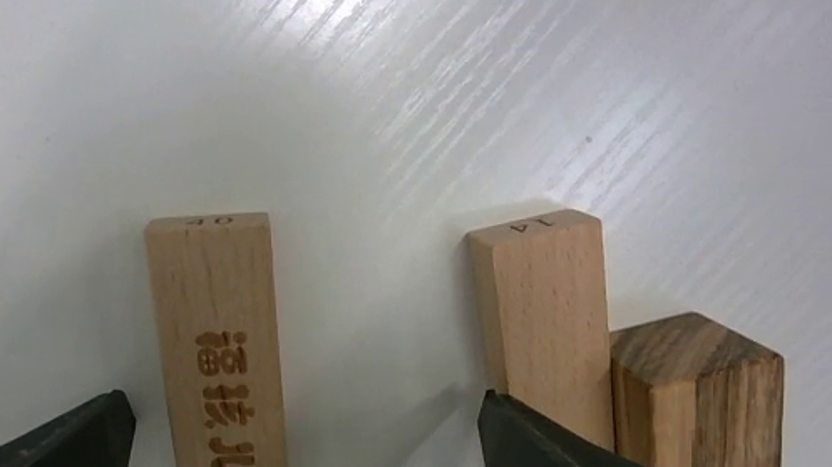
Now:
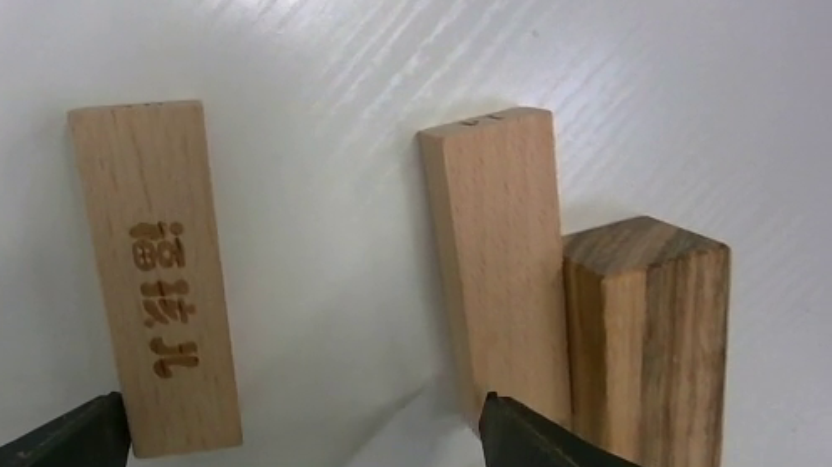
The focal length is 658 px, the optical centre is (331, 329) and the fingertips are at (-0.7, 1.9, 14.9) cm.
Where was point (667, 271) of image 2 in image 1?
[717, 381]
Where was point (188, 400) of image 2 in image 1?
out of view
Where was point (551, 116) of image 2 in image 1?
[600, 224]
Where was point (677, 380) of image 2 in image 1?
out of view
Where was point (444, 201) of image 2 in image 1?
[492, 305]
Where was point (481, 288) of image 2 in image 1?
[528, 388]
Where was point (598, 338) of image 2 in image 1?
[646, 443]
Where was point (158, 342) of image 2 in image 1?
[217, 441]
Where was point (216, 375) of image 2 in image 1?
out of view
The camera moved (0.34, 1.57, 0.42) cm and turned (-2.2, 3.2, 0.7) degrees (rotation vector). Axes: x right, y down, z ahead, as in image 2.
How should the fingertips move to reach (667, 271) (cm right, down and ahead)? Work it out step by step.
In image 1: (717, 381)
Lens distortion: small
Corrected for the turn = (717, 381) rotated by (2.2, -3.2, -0.7) degrees = (669, 350)
Disparity in y = 350 - 271 = 79 px
Pixels from centre = 350 - 329 = 21 px
Depth = (focal length * move down - pixels from centre * move ahead) / disparity = (658 * 1.57 - 21 * 0.42) / 79 = (1033.06 - 8.82) / 79 = 1024.24 / 79 = 13.0 cm
Right of the camera = (x - centre x) * depth / focal length = (667 - 331) * 13.0 / 658 = 6.6 cm
Down from the camera = (y - centre y) * depth / focal length = (271 - 329) * 13.0 / 658 = -1.1 cm
From the fingertips = (right, down, depth) - fingertips = (6.6, -1.1, 13.0) - (-0.7, 1.9, 14.9) = (7.3, -3.0, -1.9) cm
Between the fingers? no
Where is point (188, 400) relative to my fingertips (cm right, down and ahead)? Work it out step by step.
In image 1: out of view, so can't triangulate
Estimated depth: about 13.9 cm
Right of the camera = (x - centre x) * depth / focal length = (188 - 331) * 13.9 / 658 = -3.0 cm
Down from the camera = (y - centre y) * depth / focal length = (400 - 329) * 13.9 / 658 = 1.5 cm
From the fingertips = (right, down, depth) - fingertips = (-3.0, 1.5, 13.9) - (-0.7, 1.9, 14.9) = (-2.3, -0.4, -1.0) cm
Between the fingers? maybe
